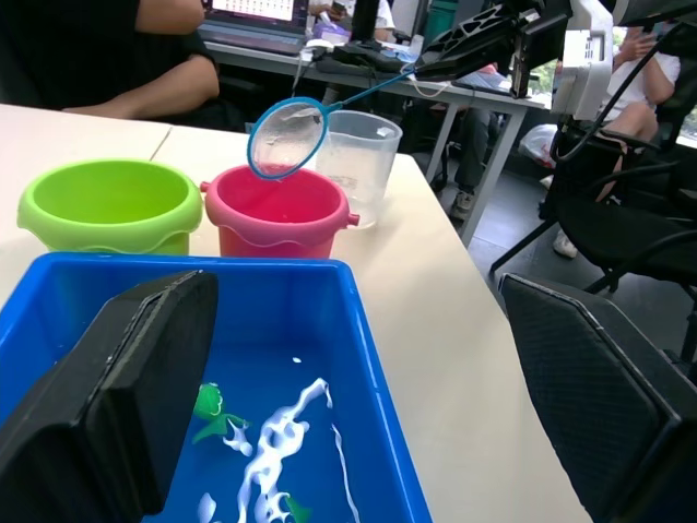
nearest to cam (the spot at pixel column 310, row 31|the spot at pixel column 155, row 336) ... spot at pixel column 155, row 336
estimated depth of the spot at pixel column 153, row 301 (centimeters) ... 7
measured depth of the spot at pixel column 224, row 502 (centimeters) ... 21
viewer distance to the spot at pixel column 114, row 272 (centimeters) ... 26
